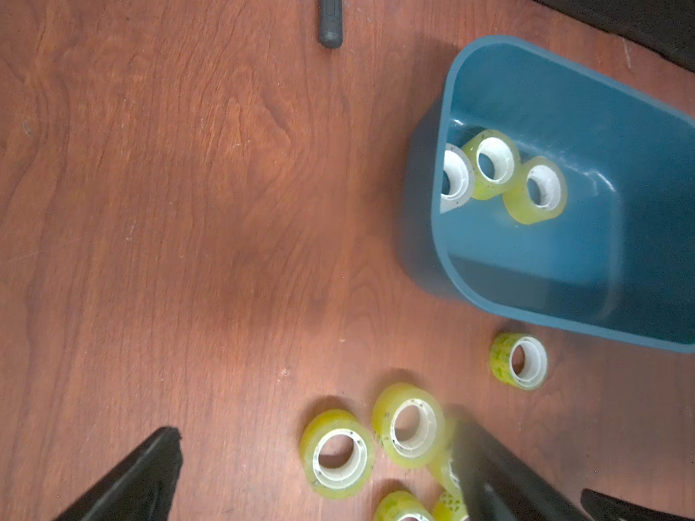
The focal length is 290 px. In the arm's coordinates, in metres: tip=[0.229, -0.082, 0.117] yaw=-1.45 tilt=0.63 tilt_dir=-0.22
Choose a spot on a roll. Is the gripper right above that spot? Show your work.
Roll: at (336, 483)
Where the gripper would land: (283, 365)
Gap right in the image ≈ 0.034 m
Gap up in the image ≈ -0.070 m
Image right, in the arm's axes = (cos(yaw), sin(yaw)) = (cos(-1.45), sin(-1.45)) = (0.121, -0.993)
Image up, in the arm's axes = (-sin(yaw), cos(yaw)) = (0.993, 0.121)
Move = gap right × image right + gap up × image up = 0.034 × (0.121, -0.993) + (-0.070) × (0.993, 0.121) = (-0.065, -0.042) m
Goal = tip + move = (0.229, -0.082) + (-0.065, -0.042) = (0.164, -0.124) m
Length of the move = √((-0.065)² + (-0.042)²) = 0.077 m
Lined up (within 0.02 m)? 0.077 ≥ 0.02, so no
